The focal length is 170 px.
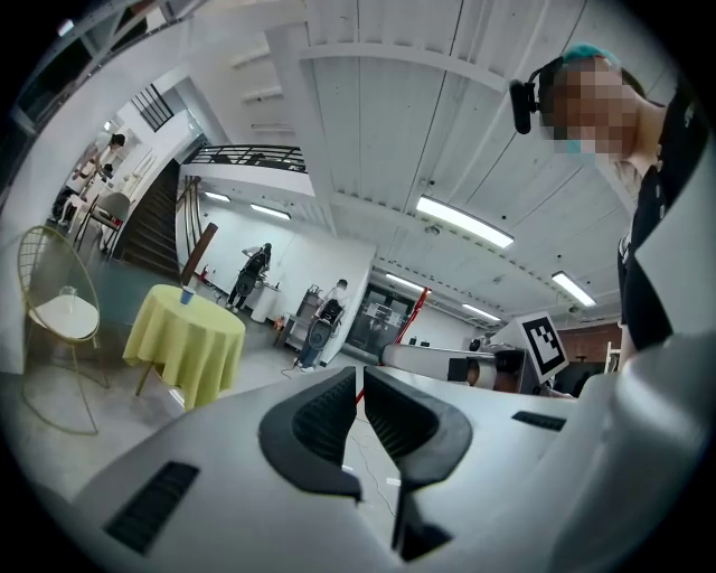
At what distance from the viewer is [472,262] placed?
8.910 feet

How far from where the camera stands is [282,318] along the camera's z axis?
3.195 metres

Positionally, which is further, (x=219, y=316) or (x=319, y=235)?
(x=319, y=235)

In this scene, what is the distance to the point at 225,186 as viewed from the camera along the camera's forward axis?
3142 mm

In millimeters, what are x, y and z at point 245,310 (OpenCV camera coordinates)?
(-2311, 522, 3102)

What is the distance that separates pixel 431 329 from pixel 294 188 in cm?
514.4

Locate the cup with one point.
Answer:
(187, 296)

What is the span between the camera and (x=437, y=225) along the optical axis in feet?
7.597

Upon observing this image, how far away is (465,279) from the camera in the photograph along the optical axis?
3.354 metres

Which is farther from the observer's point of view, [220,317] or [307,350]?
[307,350]

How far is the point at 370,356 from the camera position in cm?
502.1

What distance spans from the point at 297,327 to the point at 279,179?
9.343 ft

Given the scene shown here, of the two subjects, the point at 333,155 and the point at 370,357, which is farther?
the point at 370,357

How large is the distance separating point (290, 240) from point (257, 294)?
1472mm

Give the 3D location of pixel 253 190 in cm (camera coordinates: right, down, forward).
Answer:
(-244.6, -223.4, 329.9)

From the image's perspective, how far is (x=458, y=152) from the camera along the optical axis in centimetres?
123.4

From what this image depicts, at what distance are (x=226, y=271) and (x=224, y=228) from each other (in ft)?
4.423

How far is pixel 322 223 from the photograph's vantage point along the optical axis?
12.217ft
